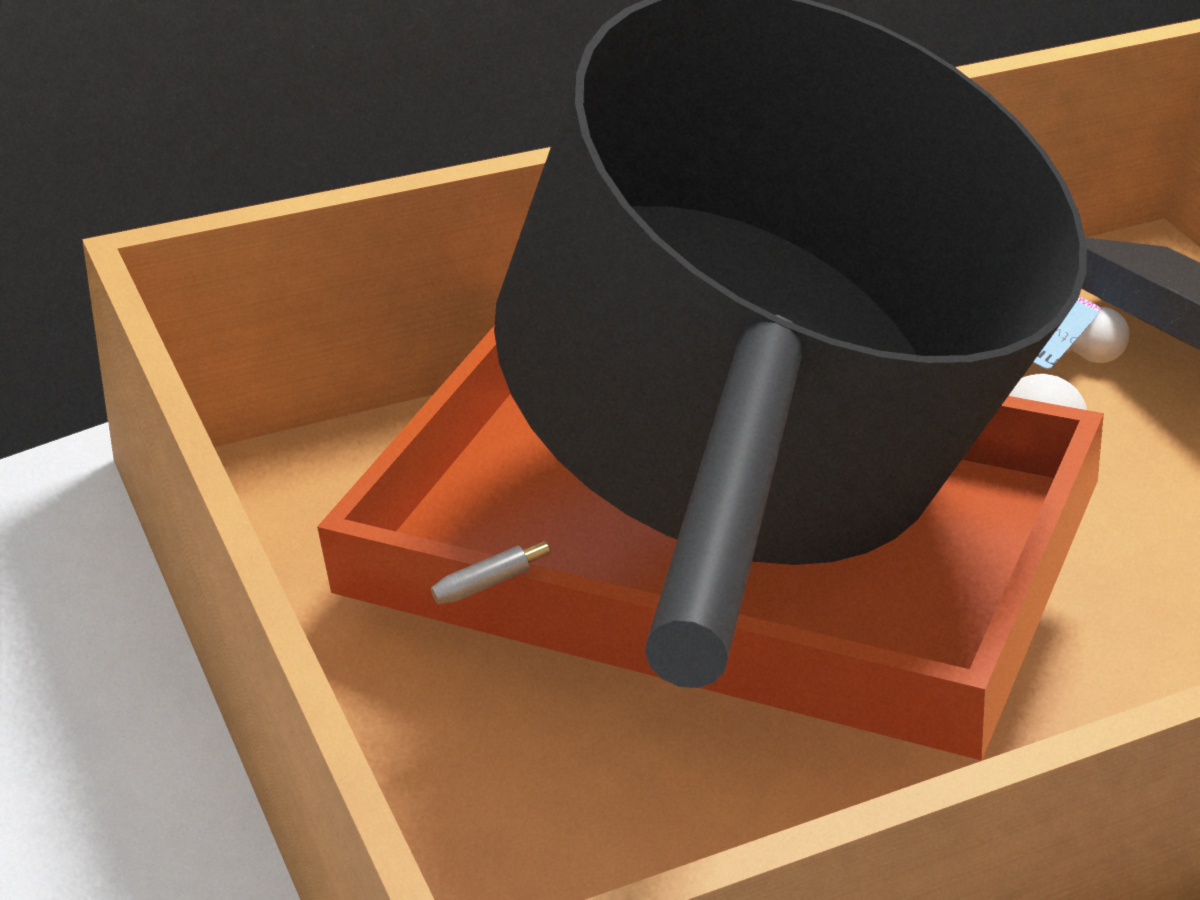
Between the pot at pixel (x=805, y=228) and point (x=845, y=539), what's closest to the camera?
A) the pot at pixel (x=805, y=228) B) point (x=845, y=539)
B
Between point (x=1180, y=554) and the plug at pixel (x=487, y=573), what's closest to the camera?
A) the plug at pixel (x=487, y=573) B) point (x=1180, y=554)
A
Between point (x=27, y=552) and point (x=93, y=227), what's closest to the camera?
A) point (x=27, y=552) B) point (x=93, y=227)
A
